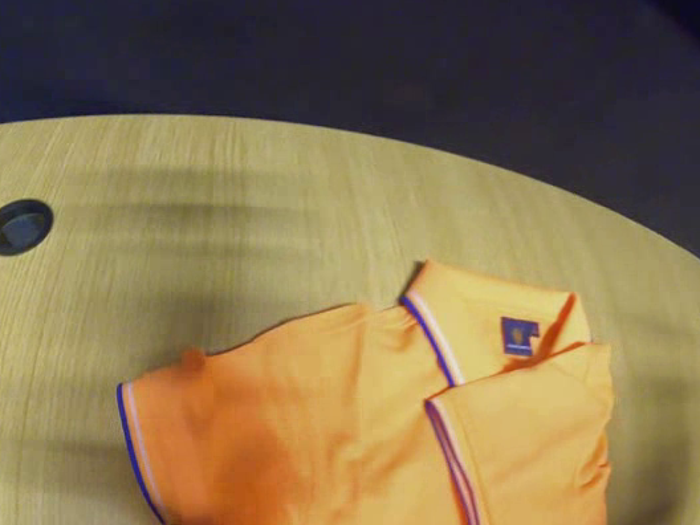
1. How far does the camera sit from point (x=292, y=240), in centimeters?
30.7cm
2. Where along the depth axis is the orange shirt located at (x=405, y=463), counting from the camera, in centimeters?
23.2cm
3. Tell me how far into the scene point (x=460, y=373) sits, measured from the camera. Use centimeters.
28.0cm
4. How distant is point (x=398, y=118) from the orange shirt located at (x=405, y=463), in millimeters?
326mm
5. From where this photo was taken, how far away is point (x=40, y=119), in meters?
0.312m
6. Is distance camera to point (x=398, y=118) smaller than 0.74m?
Yep
